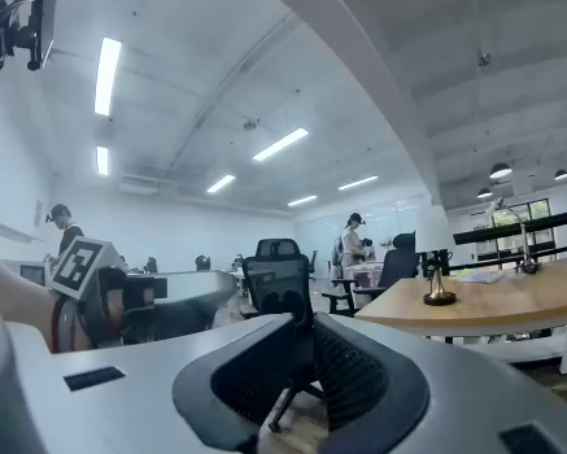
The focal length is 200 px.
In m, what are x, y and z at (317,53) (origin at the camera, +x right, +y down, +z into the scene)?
(0.410, -2.360, 2.099)

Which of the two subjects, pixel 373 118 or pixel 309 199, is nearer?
pixel 373 118

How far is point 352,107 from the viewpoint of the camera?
320.1cm

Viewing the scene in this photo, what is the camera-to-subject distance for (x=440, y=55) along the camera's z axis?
1744 millimetres

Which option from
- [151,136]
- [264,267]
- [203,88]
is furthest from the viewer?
[151,136]

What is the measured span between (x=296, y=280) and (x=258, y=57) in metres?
2.66

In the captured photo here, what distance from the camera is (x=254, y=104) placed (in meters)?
3.10

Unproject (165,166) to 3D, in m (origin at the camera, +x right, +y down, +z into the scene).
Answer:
(-2.980, -1.474, 4.466)

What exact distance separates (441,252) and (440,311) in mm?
945

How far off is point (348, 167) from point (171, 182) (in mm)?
5240

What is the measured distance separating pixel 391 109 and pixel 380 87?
1.069ft

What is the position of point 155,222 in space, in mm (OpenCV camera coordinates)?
(-3618, -101, 5084)

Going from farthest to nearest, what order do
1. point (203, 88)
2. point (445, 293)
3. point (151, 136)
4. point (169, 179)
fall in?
point (169, 179) → point (151, 136) → point (203, 88) → point (445, 293)

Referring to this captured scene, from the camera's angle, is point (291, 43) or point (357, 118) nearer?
point (291, 43)

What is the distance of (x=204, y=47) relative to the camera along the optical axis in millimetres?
1786

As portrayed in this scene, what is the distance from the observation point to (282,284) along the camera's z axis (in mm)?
1443

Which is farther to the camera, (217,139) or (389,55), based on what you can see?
(217,139)

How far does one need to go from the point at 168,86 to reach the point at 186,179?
336.4 centimetres

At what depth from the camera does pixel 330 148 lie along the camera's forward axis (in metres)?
4.73

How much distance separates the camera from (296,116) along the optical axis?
3466 mm

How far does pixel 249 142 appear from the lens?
4.24m

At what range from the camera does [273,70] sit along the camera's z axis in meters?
2.39

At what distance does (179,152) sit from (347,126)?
12.219ft
